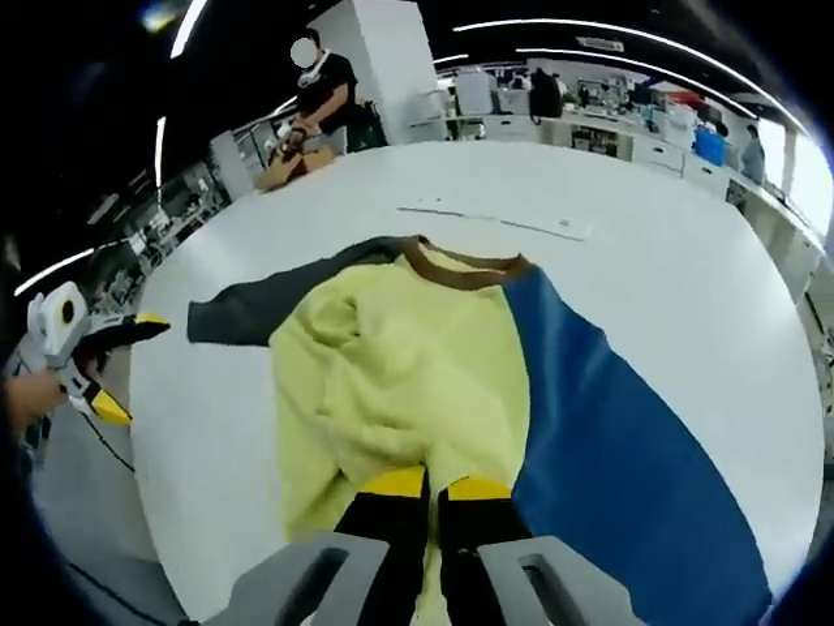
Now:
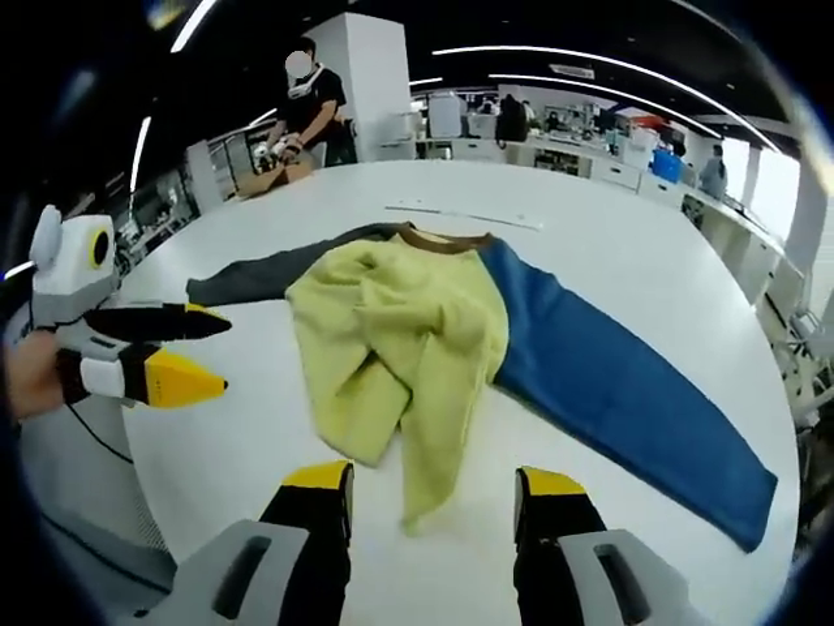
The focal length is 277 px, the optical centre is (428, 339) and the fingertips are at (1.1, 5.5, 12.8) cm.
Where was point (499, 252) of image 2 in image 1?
[533, 287]
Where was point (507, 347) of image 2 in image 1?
[519, 473]
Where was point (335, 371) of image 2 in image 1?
[307, 479]
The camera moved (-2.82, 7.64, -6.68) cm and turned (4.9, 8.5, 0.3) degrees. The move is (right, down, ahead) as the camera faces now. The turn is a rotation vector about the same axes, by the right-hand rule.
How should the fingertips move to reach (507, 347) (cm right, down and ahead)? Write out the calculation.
Same point in image 1: (519, 473)
Lens distortion: significant, but it mostly cancels in the depth
Corrected for the turn = (519, 473) rotated by (-4.9, -8.5, -0.3) degrees = (479, 497)
Shift in y = 497 - 347 = 150 px
Pixels from centre = 497 - 339 = 158 px
Depth = (focal length * move down - pixels from centre * move ahead) / shift = (277 * 7.64 - 158 * (-6.68)) / 150 = (2116.28 - (-1055.44)) / 150 = 3171.72 / 150 = 21.1 cm
Right of the camera: about 6.2 cm
Down from the camera: about 0.7 cm
From the fingertips = (right, down, depth) - fingertips = (6.2, 0.7, 21.1) - (1.1, 5.5, 12.8) = (5.1, -4.8, 8.3) cm
Is that point where the fingertips would close? no
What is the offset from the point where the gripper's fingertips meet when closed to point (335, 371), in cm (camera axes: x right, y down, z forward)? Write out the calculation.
Same point in image 1: (307, 479)
Lens distortion: too large to triangulate
Depth by eye: about 19.8 cm
Right of the camera: about -7.0 cm
Down from the camera: about 2.4 cm
From the fingertips = (right, down, depth) - fingertips = (-7.0, 2.4, 19.8) - (1.1, 5.5, 12.8) = (-8.1, -3.1, 7.0) cm
Is that point where the fingertips would close? no
